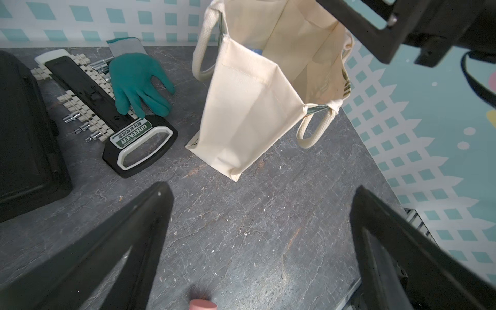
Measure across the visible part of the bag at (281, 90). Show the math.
Real size ≈ 16.1 cm
Edges: (209, 85), (348, 96)
Apparent size = √((348 − 209)² + (96 − 85)²) = 139 px
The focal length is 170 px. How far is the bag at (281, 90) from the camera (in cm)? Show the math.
Depth = focal length × real size ÷ apparent size = 170 × 16.1 ÷ 139 = 19.7 cm
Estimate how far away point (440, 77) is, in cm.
46.0
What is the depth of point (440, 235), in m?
0.54
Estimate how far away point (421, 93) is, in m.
0.49
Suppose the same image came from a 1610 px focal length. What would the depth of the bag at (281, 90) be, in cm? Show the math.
Depth = focal length × real size ÷ apparent size = 1610 × 16.1 ÷ 139 = 186.5 cm
